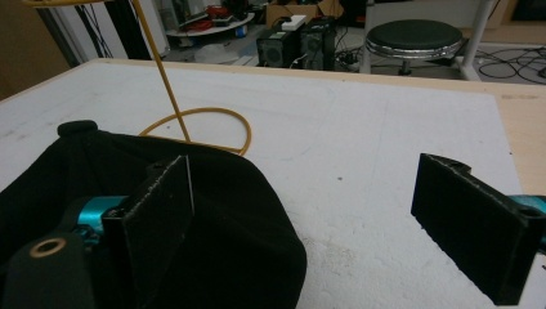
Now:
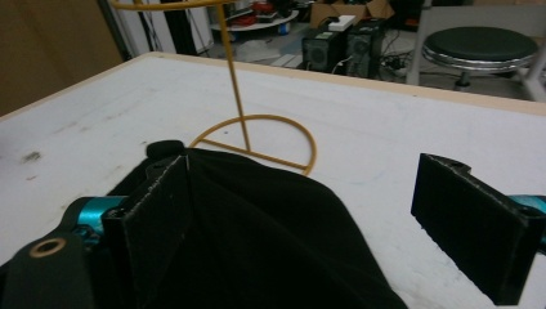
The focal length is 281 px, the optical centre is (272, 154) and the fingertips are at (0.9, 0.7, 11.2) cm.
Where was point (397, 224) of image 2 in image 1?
[318, 189]
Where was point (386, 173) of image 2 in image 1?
[313, 148]
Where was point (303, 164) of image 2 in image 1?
[238, 147]
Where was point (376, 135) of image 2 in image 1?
[306, 117]
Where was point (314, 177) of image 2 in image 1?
[248, 157]
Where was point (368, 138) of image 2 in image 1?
[299, 120]
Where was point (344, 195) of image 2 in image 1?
[273, 170]
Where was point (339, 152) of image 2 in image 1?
[272, 134]
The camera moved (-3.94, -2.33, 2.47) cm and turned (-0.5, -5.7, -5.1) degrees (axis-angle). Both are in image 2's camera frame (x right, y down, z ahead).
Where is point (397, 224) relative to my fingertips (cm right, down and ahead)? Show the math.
Same point in image 1: (318, 189)
Lens distortion: small
Corrected for the turn = (318, 189) rotated by (0.5, 5.7, 5.1) degrees = (344, 193)
Parallax in x = 344 - 397 = -53 px
Pixels from centre = 344 - 272 = 72 px
Depth = (focal length * move right - pixels from centre * move ahead) / parallax = (281 * (-3.94) - 72 * 2.47) / (-53) = (-1107.14 - 177.84) / (-53) = -1284.98 / (-53) = 24.2 cm
Right of the camera = (x - centre x) * depth / focal length = (397 - 272) * 24.2 / 281 = 10.8 cm
Down from the camera = (y - centre y) * depth / focal length = (224 - 154) * 24.2 / 281 = 6.0 cm
Offset = (right, down, depth) - fingertips = (10.8, 6.0, 24.2) - (0.9, 0.7, 11.2) = (9.9, 5.3, 13.0) cm
If I closed now, would that point be between the fingertips? no
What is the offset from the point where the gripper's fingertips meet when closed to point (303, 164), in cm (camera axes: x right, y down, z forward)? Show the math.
Same point in image 1: (238, 147)
Lens distortion: small
Corrected for the turn = (238, 147) rotated by (0.5, 5.7, 5.1) degrees = (267, 143)
Parallax in x = 267 - 303 = -36 px
Pixels from centre = 267 - 272 = -5 px
Depth = (focal length * move right - pixels from centre * move ahead) / parallax = (281 * (-3.94) - (-5) * 2.47) / (-36) = (-1107.14 - (-12.35)) / (-36) = -1094.79 / (-36) = 30.4 cm
Right of the camera = (x - centre x) * depth / focal length = (303 - 272) * 30.4 / 281 = 3.4 cm
Down from the camera = (y - centre y) * depth / focal length = (164 - 154) * 30.4 / 281 = 1.1 cm
Offset = (right, down, depth) - fingertips = (3.4, 1.1, 30.4) - (0.9, 0.7, 11.2) = (2.5, 0.4, 19.2) cm
If I closed now, would that point be between the fingertips? no
